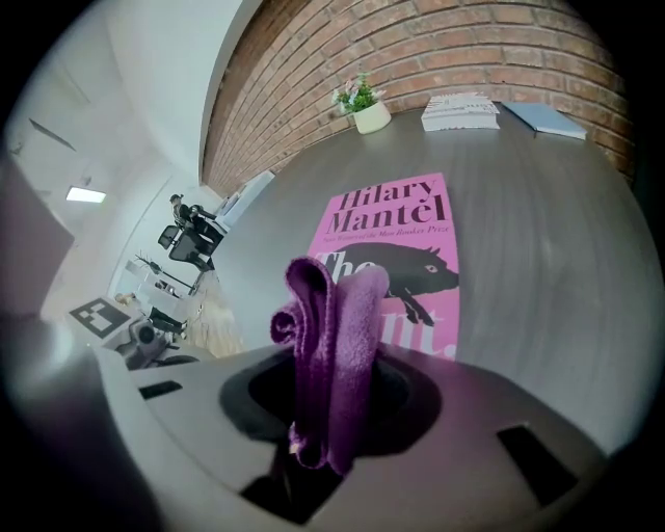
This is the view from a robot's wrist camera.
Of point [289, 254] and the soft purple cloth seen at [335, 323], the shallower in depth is the soft purple cloth seen at [335, 323].
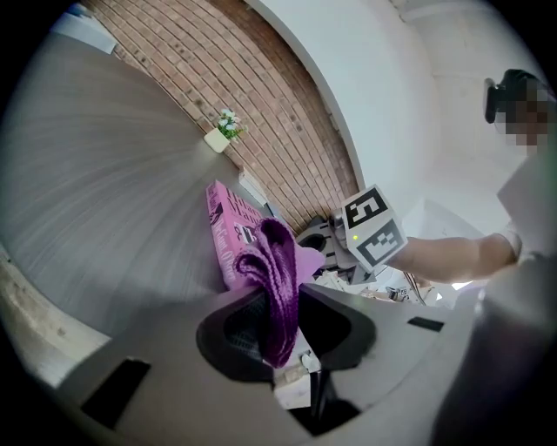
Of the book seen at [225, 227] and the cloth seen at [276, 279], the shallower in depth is the cloth.
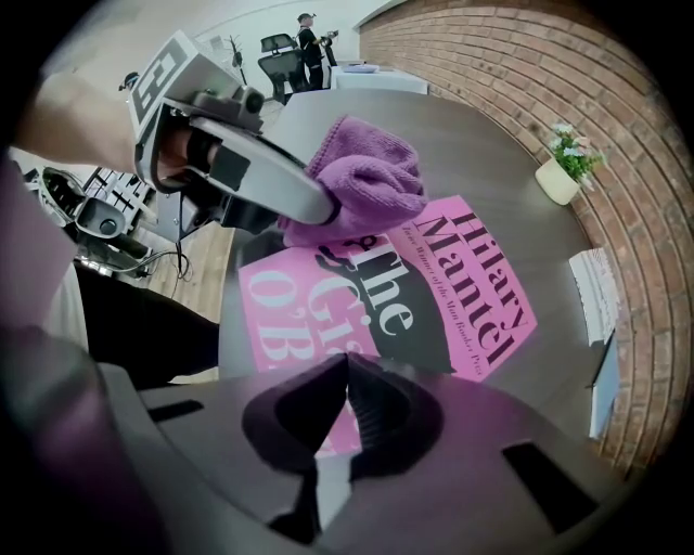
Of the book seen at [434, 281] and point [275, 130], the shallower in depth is the book seen at [434, 281].
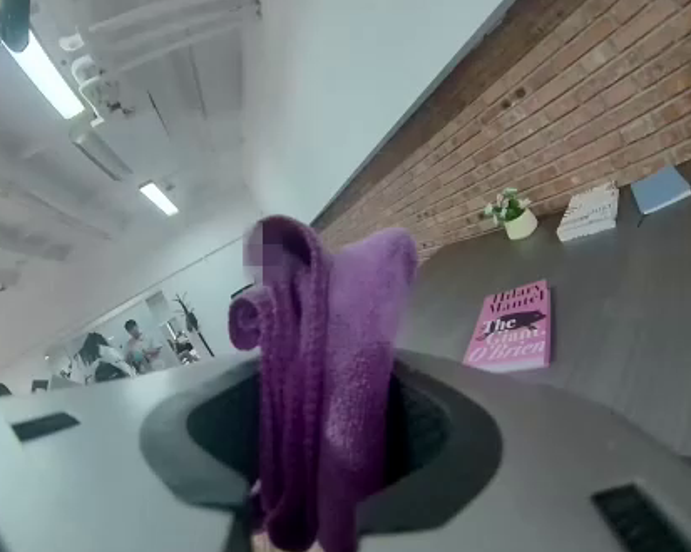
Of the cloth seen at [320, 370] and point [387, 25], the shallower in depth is the cloth seen at [320, 370].
